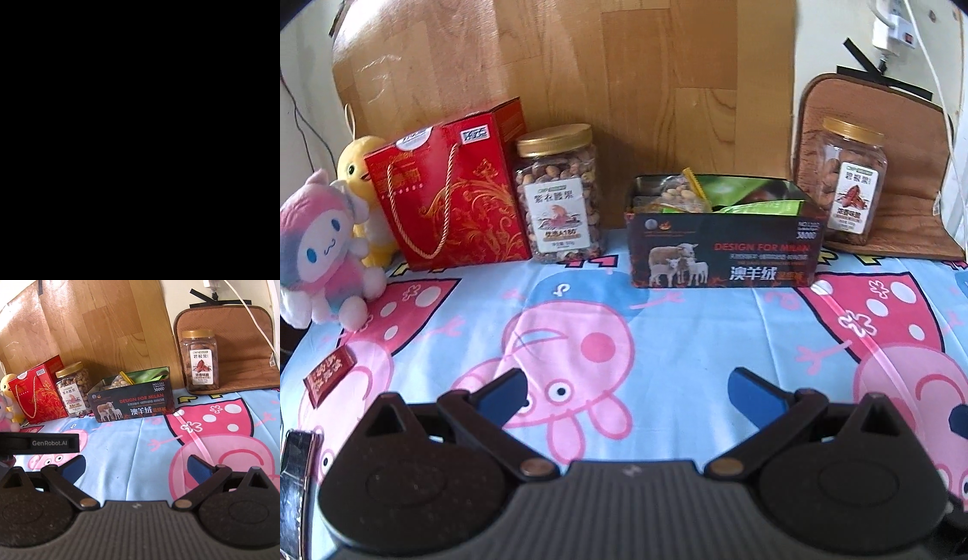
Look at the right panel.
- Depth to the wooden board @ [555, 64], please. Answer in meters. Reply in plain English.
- Its depth is about 0.335 metres.
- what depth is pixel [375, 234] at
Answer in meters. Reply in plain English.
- Close to 0.358 metres.
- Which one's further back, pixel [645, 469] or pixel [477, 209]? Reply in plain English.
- pixel [477, 209]
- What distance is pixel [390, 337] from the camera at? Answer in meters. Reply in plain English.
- Estimated at 0.290 metres.
